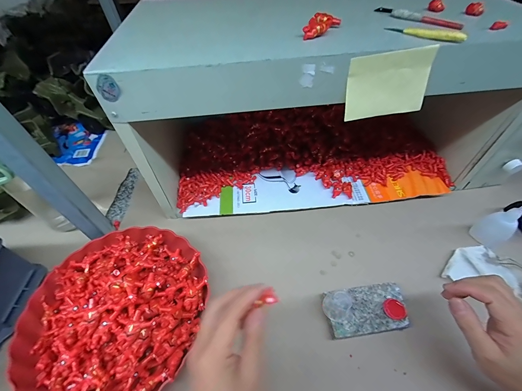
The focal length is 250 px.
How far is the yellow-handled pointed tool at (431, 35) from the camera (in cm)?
29.6
